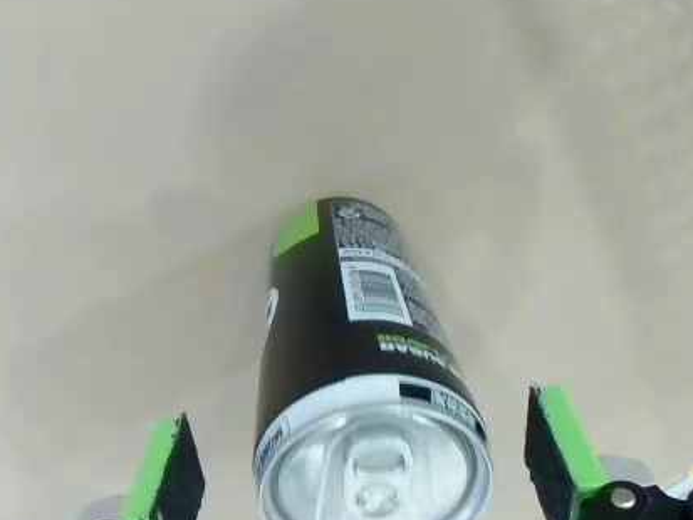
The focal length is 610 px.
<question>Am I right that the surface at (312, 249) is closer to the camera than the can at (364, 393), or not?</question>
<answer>nope</answer>
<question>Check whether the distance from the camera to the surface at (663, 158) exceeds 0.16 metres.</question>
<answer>yep</answer>
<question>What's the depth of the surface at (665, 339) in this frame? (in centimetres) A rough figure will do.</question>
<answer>Somewhere near 29 centimetres.</answer>
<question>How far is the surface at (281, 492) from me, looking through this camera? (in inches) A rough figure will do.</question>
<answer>Roughly 5 inches from the viewpoint.</answer>
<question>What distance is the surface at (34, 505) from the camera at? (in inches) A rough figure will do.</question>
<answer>Looks like 12 inches.</answer>
